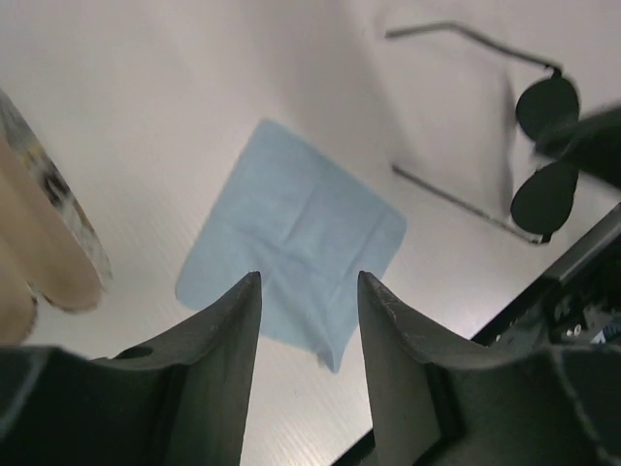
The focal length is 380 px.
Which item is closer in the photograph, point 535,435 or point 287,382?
point 535,435

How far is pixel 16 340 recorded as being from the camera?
0.20 m

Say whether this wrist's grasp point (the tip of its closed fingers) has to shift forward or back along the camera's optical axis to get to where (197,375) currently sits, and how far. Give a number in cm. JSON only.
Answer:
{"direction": "back", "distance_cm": 8.1}

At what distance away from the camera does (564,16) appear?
0.36 m

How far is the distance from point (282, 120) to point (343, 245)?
0.10 meters

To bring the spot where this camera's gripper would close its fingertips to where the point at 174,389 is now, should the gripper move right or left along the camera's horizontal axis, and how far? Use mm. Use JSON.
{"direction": "left", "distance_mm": 19}

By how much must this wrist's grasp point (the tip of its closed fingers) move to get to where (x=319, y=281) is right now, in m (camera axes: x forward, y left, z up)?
(0.127, -0.006, -0.017)

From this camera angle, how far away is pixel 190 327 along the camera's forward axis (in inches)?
3.67

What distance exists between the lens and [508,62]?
33.8 centimetres

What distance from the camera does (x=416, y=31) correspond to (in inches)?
11.67

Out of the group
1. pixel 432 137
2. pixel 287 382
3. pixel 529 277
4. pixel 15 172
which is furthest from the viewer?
pixel 529 277

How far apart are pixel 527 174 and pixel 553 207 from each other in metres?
0.04

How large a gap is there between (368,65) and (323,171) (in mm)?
87

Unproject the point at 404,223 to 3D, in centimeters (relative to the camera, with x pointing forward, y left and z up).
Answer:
(30.4, -7.2, 0.7)

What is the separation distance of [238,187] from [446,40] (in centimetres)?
21.2

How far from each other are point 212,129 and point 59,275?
0.390ft

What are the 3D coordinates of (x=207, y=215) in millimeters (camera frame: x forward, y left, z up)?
(241, 68, 11)

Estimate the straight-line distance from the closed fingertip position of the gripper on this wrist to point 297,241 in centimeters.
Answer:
11.9

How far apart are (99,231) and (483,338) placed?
0.32 metres

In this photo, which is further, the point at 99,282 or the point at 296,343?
the point at 296,343

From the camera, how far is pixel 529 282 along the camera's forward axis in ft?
1.22

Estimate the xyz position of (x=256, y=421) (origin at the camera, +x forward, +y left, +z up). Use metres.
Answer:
(0.262, 0.040, -0.131)

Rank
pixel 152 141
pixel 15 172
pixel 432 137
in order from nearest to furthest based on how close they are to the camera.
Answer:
pixel 15 172 → pixel 152 141 → pixel 432 137

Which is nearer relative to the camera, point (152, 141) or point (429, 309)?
point (152, 141)

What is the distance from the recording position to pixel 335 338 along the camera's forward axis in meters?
0.28

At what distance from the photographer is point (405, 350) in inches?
3.01

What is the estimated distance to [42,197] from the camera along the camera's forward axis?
6.38 inches
